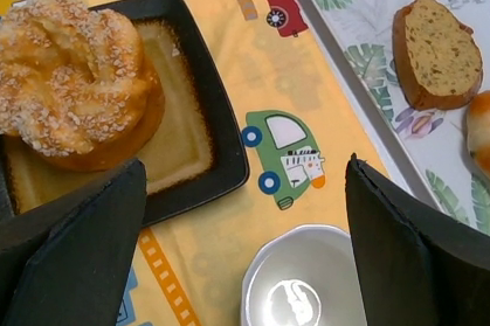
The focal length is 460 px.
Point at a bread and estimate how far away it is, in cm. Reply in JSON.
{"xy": [66, 77], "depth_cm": 32.2}
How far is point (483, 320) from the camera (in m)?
0.061
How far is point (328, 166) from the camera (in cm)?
38.4
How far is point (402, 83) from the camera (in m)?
0.408
